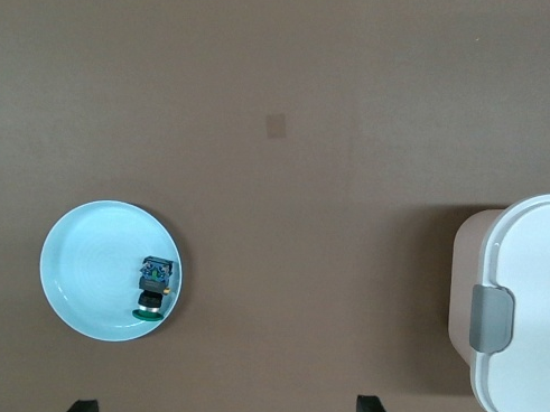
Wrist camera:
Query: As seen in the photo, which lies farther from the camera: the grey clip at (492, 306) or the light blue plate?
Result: My answer is the light blue plate.
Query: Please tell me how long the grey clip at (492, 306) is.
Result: Looks like 6.2 cm.
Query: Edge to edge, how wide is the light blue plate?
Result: My estimate is 18.4 cm.
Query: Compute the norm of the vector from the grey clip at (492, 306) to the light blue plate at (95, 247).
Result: Roughly 46.6 cm.
